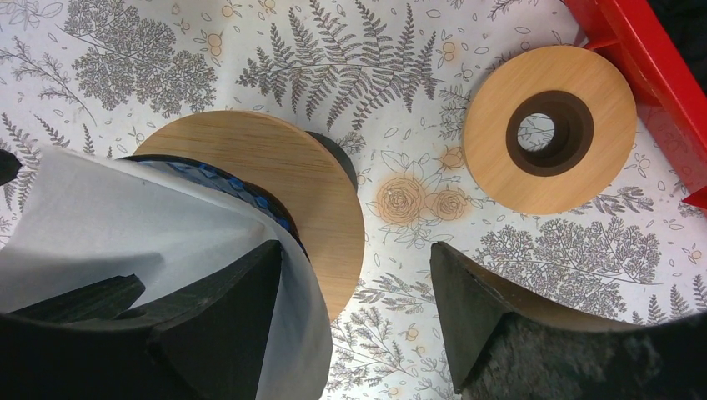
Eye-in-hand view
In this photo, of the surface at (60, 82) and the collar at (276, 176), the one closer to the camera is the collar at (276, 176).
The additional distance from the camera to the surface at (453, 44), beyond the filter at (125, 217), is 0.158 m.
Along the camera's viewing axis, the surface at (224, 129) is 0.154 m out.
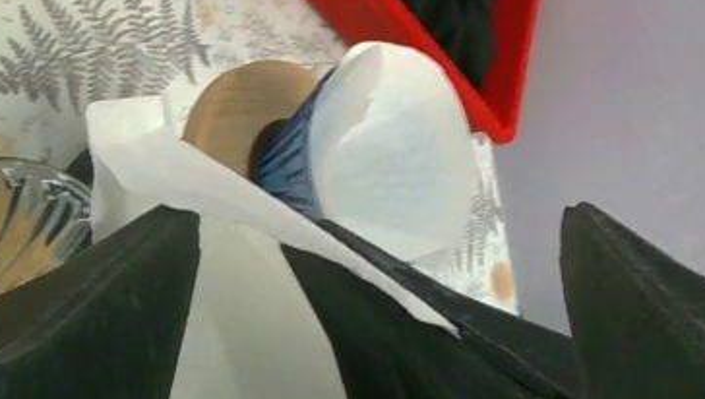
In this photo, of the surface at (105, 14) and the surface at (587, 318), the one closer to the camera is the surface at (587, 318).
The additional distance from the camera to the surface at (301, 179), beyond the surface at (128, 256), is 0.227 m.
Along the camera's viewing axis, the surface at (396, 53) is 0.349 m out.
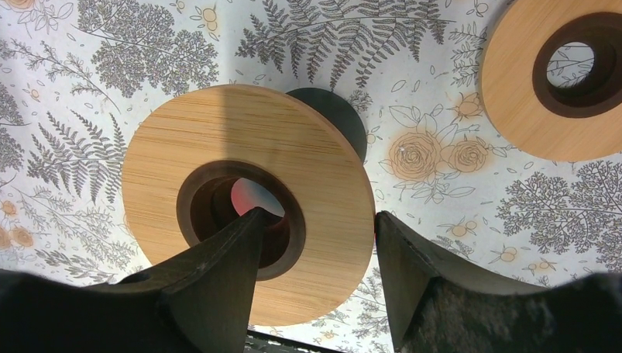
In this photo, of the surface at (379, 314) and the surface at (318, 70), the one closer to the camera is the surface at (318, 70).
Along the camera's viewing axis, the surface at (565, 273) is 0.275 m out.
